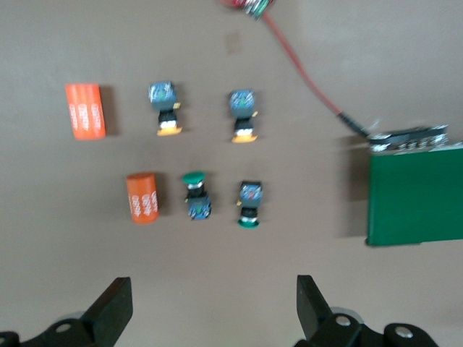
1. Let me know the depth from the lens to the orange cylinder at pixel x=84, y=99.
Roughly 16.3 in.
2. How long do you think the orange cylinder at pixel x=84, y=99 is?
Roughly 3.2 in.
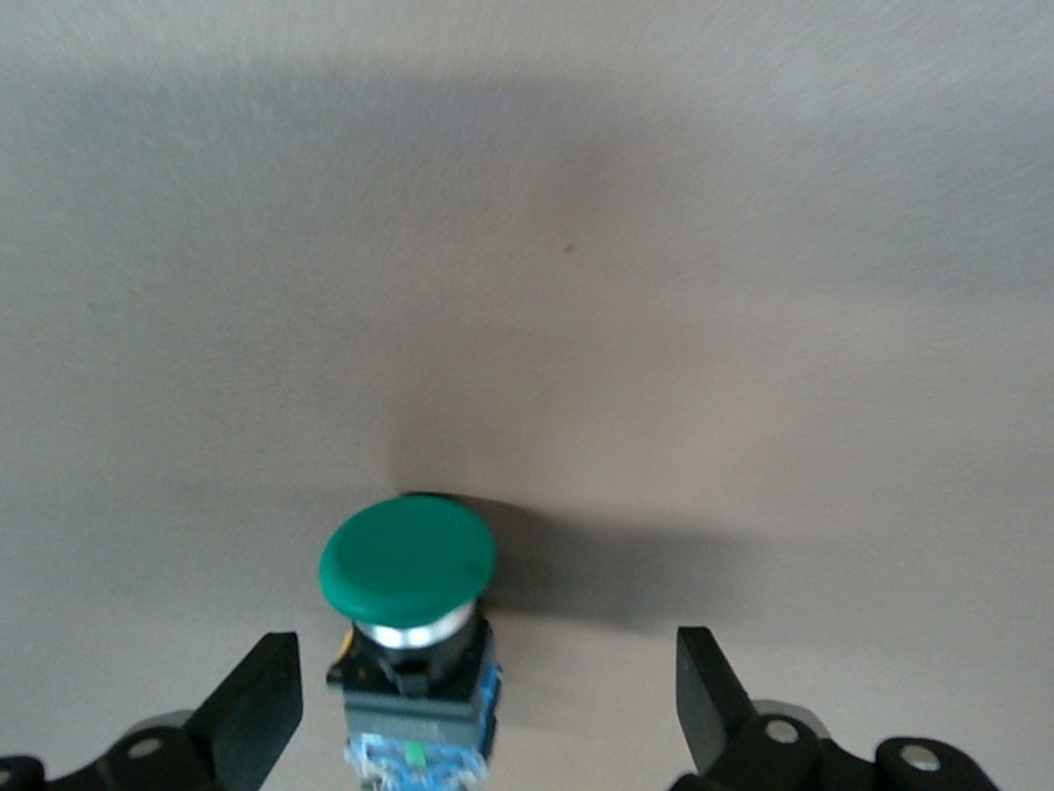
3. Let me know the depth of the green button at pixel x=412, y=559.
Roughly 5.5 in.
